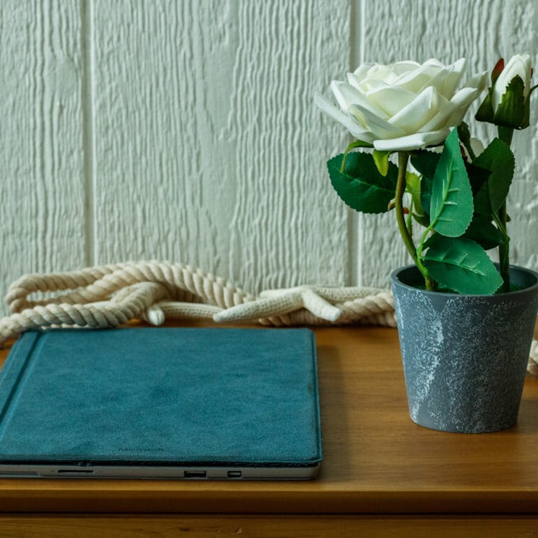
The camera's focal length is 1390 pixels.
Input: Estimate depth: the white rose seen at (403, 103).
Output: 805mm
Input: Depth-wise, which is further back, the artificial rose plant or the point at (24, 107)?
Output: the point at (24, 107)
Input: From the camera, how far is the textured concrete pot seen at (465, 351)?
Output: 848mm
